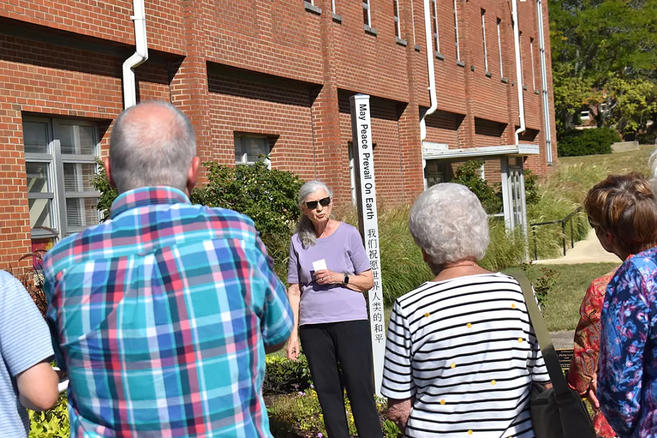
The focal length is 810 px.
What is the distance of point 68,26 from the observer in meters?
10.4

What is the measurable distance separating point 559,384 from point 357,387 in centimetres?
280

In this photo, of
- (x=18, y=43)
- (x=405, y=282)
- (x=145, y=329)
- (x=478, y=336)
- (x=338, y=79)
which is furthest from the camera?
(x=338, y=79)

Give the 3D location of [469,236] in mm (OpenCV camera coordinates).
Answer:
(535, 66, 3064)

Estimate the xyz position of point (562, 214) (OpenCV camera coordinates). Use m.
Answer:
(6.90, -0.14, 23.94)

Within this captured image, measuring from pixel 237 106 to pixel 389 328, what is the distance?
37.6 feet

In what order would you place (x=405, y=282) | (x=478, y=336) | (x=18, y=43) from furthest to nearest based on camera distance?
(x=405, y=282)
(x=18, y=43)
(x=478, y=336)

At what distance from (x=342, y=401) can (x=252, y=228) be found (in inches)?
134

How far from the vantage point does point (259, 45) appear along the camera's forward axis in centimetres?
1439

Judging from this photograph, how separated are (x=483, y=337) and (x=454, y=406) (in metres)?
0.27

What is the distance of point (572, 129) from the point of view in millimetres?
56031

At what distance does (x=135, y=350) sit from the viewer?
2.38 meters

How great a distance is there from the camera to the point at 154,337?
7.80 feet

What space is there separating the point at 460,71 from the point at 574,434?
888 inches

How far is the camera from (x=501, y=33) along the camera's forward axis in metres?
30.1

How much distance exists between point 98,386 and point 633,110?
57287 mm

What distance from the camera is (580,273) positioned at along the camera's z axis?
1622 cm

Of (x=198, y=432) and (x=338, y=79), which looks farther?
(x=338, y=79)

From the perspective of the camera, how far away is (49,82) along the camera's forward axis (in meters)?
10.5

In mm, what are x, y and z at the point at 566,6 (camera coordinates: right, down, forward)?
(17084, -15287, 58219)

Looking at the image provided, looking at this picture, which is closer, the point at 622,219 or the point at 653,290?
the point at 653,290

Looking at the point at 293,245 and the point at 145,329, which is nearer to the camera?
the point at 145,329

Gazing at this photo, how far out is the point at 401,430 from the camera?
3129 millimetres
